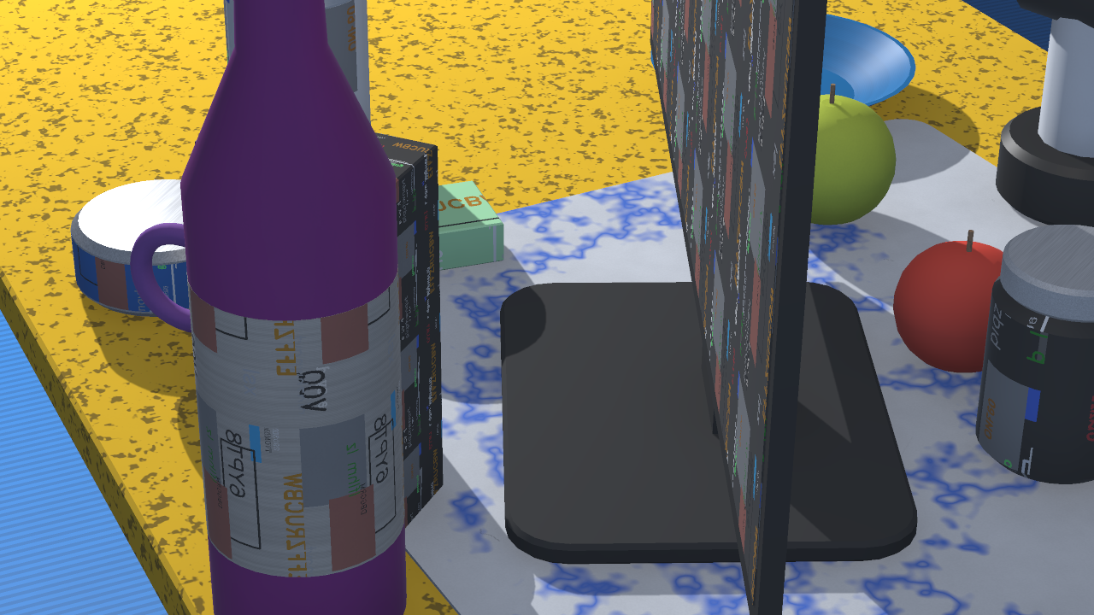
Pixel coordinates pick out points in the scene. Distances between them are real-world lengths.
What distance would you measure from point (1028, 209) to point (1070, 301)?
0.860ft

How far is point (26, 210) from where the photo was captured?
119.8cm

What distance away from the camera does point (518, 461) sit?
97.6cm

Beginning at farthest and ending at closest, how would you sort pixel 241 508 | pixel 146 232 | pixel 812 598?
pixel 146 232 → pixel 812 598 → pixel 241 508

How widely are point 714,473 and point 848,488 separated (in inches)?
2.20

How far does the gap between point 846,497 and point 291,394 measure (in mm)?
260

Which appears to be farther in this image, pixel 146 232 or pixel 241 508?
pixel 146 232

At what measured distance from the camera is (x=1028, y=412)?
0.965m

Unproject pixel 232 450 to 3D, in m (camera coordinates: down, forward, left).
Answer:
(0.052, 0.836, 0.114)

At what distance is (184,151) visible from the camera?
1.261 metres

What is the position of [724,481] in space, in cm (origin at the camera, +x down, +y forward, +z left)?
(7.3, 96.4, -7.4)

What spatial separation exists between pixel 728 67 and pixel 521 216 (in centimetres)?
37.3

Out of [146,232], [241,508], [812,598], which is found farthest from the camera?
[146,232]

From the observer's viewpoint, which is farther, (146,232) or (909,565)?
(146,232)

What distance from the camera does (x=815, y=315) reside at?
1087mm

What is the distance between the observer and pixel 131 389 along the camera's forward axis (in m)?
1.046

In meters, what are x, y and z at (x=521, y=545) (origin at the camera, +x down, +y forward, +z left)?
(0.096, 0.932, 0.010)

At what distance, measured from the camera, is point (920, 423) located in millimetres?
1024

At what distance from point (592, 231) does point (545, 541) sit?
0.288 m

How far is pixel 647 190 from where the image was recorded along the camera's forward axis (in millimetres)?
1222

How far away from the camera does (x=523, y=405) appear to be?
1.015m

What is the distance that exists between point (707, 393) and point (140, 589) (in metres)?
1.316
